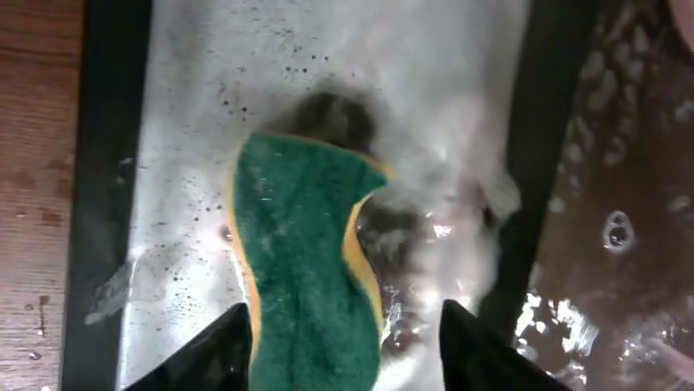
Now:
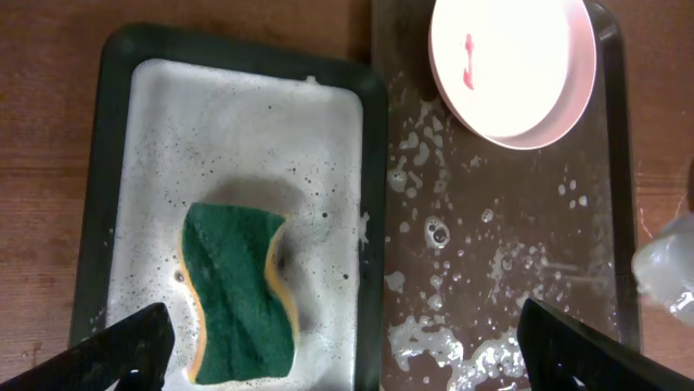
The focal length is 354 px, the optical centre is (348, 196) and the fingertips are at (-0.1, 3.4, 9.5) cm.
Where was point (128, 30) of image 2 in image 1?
out of view
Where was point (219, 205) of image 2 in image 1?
[293, 140]
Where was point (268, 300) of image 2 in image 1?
[352, 294]
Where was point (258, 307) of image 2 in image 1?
[336, 303]
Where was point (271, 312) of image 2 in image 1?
[354, 312]
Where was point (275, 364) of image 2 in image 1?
[352, 379]
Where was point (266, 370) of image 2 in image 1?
[337, 385]
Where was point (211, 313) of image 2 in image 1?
[270, 299]
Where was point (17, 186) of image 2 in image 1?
[1, 75]
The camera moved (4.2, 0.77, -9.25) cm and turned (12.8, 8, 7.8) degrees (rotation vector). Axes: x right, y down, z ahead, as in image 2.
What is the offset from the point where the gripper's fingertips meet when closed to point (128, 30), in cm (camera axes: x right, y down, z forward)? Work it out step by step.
In image 1: out of view, so can't triangulate
Depth ≈ 22.5 cm
Right of the camera ≈ -14.2 cm
Down from the camera ≈ -10.7 cm
From the fingertips = (right, down, depth) − fingertips = (-14.2, -10.7, 22.5) − (-0.1, 3.4, 9.5) = (-14.1, -14.1, 13.0) cm
Would closing now pinch that exact spot? no
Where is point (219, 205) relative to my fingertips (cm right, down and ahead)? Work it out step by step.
In image 1: (293, 140)
Lens distortion: small
Without the rotation = (293, 140) rotated by (-12.8, -8, -7.8) degrees = (240, 231)
Disparity in y = 231 − 205 = 26 px
Pixels from centre = 231 − 196 = 35 px
Depth = (focal length × move down − pixels from centre × move ahead) ÷ disparity = (354 × 0.77 − 35 × (-9.25)) ÷ 26 = (272.58 − (-323.75)) ÷ 26 = 596.33 ÷ 26 = 22.9 cm
Right of the camera = (x − centre x) × depth ÷ focal length = (219 − 348) × 22.9 ÷ 354 = -8.3 cm
Down from the camera = (y − centre y) × depth ÷ focal length = (205 − 196) × 22.9 ÷ 354 = 0.6 cm
From the fingertips = (right, down, depth) − fingertips = (-8.3, 0.6, 22.9) − (-0.1, 3.4, 9.5) = (-8.2, -2.8, 13.4) cm
Would closing now pinch that exact spot? no
